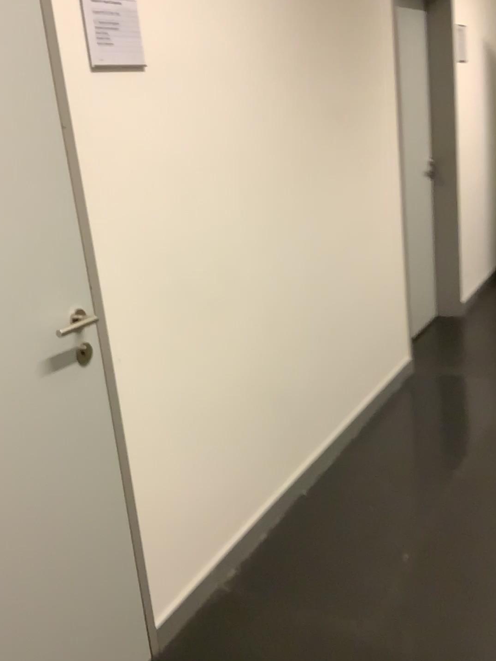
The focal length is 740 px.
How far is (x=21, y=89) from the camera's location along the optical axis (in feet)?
5.15

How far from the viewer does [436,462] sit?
9.73 feet

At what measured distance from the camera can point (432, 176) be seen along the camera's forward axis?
461cm

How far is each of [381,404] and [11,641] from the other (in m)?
2.30

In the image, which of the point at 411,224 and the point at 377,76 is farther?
the point at 411,224

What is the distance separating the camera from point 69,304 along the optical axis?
1.74 m

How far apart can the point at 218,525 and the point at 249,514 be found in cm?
21

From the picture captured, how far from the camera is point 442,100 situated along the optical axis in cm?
466

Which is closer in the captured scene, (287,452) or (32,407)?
(32,407)

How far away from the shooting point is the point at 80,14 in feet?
5.60

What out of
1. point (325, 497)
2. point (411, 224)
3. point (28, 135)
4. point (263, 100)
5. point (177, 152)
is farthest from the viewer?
point (411, 224)

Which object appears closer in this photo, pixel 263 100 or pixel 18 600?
pixel 18 600

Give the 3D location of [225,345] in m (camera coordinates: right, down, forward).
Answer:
(-0.07, 0.05, 2.40)

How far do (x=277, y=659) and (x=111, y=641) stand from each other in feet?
1.46

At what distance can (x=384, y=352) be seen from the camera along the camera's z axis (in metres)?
3.77

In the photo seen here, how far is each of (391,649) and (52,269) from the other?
1329mm

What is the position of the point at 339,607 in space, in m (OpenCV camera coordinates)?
(0.27, 0.81, 2.19)

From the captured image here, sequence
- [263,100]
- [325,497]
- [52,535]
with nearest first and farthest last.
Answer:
[52,535] → [263,100] → [325,497]

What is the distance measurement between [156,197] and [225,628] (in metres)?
1.25

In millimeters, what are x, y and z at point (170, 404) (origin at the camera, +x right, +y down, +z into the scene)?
(-225, 212, 2137)

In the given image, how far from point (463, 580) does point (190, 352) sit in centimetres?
106

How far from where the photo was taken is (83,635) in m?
1.83

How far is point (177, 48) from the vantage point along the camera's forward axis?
2.07m
